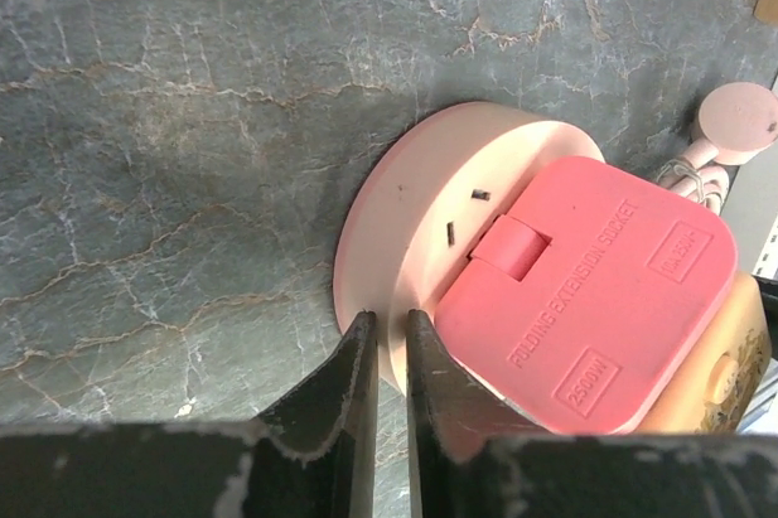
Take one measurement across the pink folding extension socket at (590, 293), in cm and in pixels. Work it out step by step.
Actual size ≈ 5.7 cm
Edges: (491, 225), (682, 357)
Size in the image = √((682 − 491)² + (357 − 225)²) = 232 px
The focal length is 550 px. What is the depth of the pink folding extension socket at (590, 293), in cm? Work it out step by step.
Distance from the camera = focal length × actual size / size in the image = 550 × 5.7 / 232 = 13.5 cm
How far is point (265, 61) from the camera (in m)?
0.127
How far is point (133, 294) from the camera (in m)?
0.128
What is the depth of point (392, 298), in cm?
14.2
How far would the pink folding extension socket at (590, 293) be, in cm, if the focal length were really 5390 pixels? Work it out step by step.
Distance from the camera = focal length × actual size / size in the image = 5390 × 5.7 / 232 = 132.4 cm
